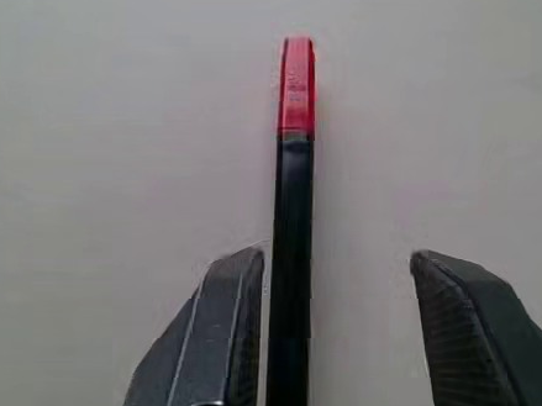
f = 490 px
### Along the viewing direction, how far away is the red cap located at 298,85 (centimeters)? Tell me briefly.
Depth: 12.6 cm.

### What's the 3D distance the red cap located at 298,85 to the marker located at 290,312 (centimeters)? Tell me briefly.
Around 5.7 cm.

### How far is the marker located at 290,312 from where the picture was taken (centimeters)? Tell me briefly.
Approximately 12.0 cm.

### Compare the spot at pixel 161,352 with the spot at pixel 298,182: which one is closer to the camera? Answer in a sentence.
The spot at pixel 161,352 is nearer.

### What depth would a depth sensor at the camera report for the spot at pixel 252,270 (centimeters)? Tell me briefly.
Depth: 8.4 cm.

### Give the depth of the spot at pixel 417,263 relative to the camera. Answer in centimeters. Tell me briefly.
About 9.7 cm from the camera.

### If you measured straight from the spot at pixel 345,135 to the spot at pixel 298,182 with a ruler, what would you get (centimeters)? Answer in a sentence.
I get 2.7 cm.

